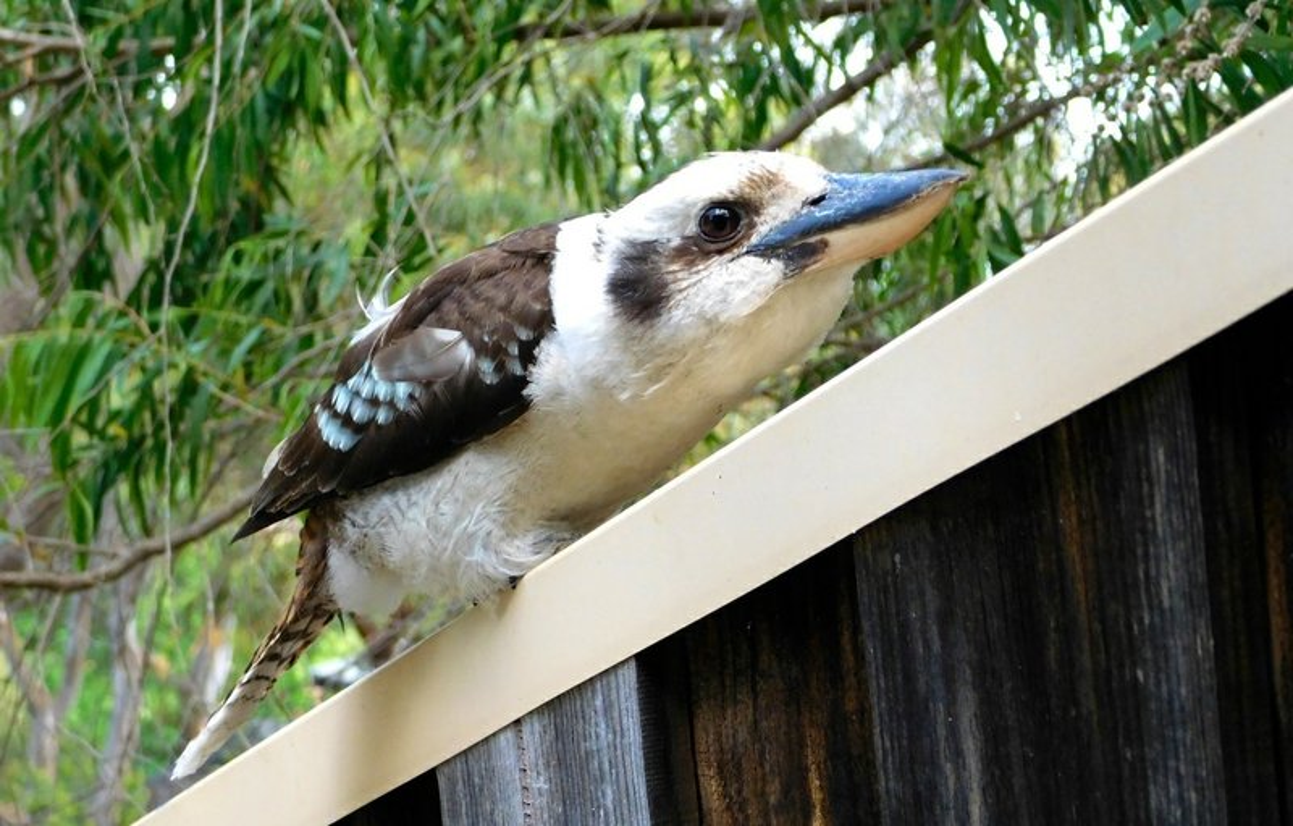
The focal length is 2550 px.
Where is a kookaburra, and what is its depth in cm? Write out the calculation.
Pixel: (556, 385)
Edge pixels: (175, 767), (951, 172)
Size in the image = sqrt((951 - 175)**2 + (767 - 172)**2) = 978 px
Actual size ~ 38.0 cm
Depth = focal length * actual size / size in the image = 2550 * 38.0 / 978 = 99.1 cm
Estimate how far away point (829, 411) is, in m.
0.765
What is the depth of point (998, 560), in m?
0.751
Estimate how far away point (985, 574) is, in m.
0.754
